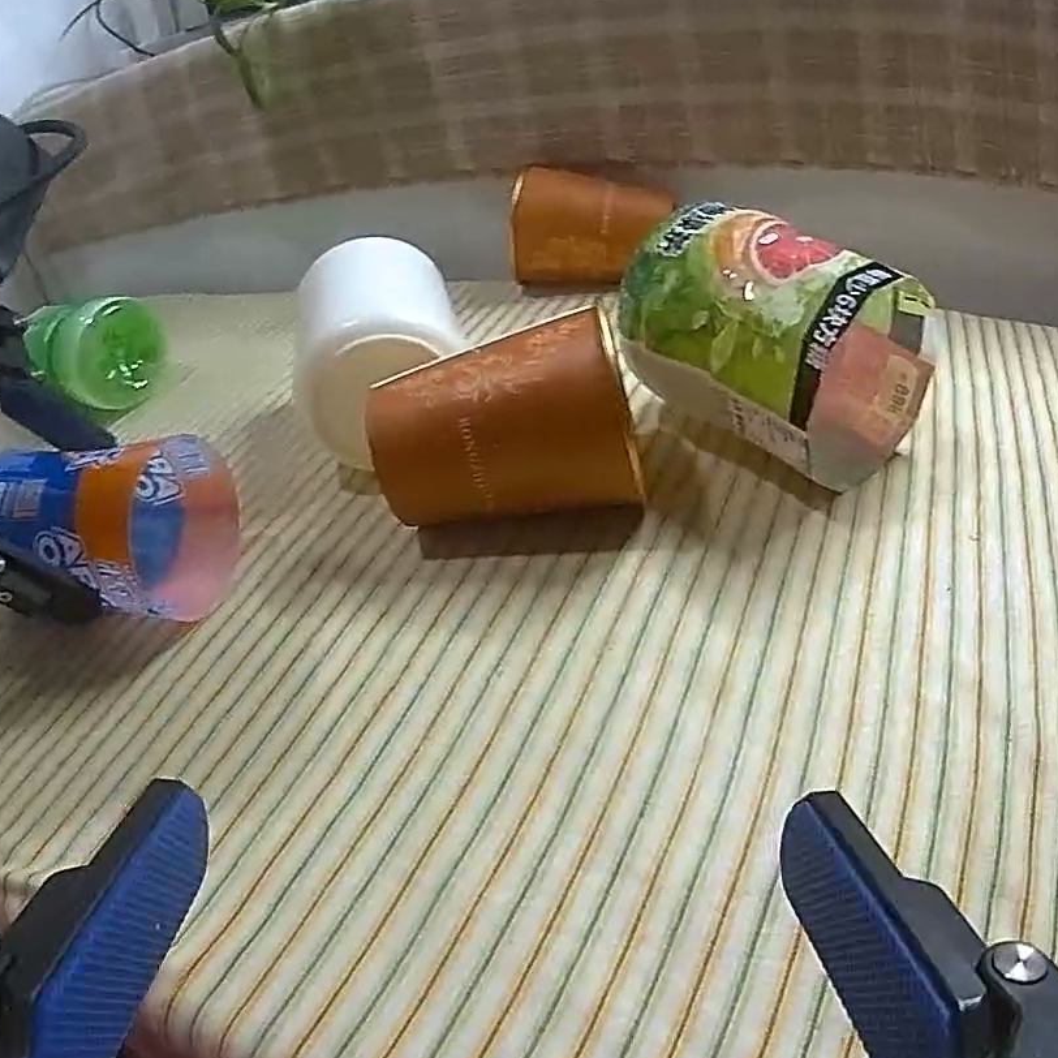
Q: Fingers open to 3 cm. Is the copper cup near [506, 428] narrow enough for them? Answer yes or no.
A: No
Q: Okay, so there's the white cup near [375, 309]. Is the striped cloth near [491, 945] closer to the camera than that, or farther?
A: Closer
Q: What should the robot do to move the striped cloth near [491, 945] to where the copper cup near [506, 428] is? Give the distances along the camera's left/right, up/down and forward/back.
A: 0.5 cm to the right; 13.0 cm up; 7.5 cm forward
